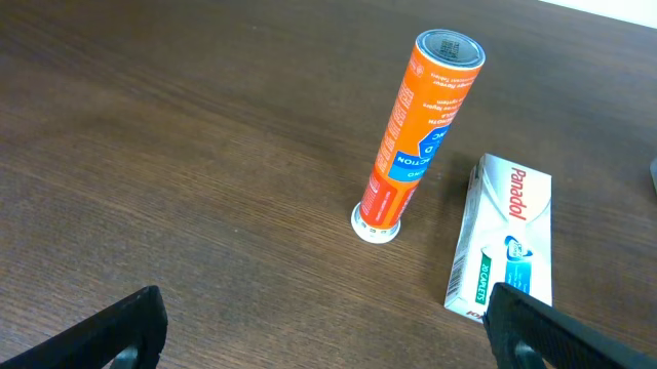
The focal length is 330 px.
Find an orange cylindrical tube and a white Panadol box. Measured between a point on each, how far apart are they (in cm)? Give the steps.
Orange cylindrical tube: pixel (448, 56), depth ≈ 13.0 cm
White Panadol box: pixel (503, 247), depth ≈ 20.7 cm
Gap in the image plane ≈ 10.9 cm
Depth gap = 20.7 - 13.0 = 7.7 cm
Distance = √(gap in the image plane² + depth gap²) = √(10.9² + 7.7²) = 13.3 cm
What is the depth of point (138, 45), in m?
0.334
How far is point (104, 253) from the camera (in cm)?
20.7
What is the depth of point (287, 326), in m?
0.193
